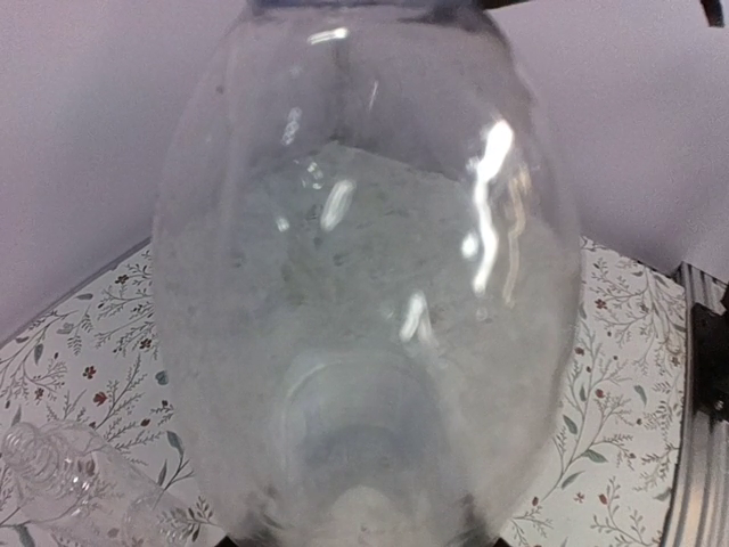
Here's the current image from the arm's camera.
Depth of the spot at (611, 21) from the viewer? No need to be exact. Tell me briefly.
The range from the camera to the spot at (611, 21) is 16 inches.
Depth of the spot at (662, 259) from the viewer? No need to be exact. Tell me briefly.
The range from the camera to the spot at (662, 259) is 21 inches.
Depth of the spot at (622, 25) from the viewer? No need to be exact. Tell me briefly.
The range from the camera to the spot at (622, 25) is 15 inches.
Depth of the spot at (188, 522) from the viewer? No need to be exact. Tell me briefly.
The range from the camera to the spot at (188, 522) is 10 inches.
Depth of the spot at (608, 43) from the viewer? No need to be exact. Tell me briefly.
The range from the camera to the spot at (608, 43) is 17 inches.
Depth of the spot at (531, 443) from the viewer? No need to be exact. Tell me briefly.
The range from the camera to the spot at (531, 443) is 12 inches.
